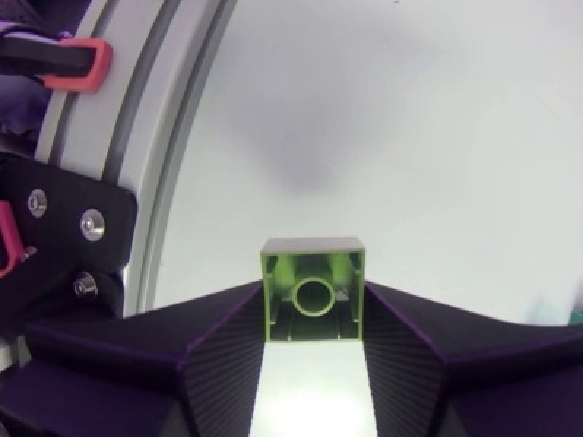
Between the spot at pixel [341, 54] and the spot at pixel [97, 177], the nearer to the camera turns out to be the spot at pixel [97, 177].
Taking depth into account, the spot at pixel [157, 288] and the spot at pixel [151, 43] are 134mm apart.
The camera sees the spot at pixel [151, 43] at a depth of 139mm.
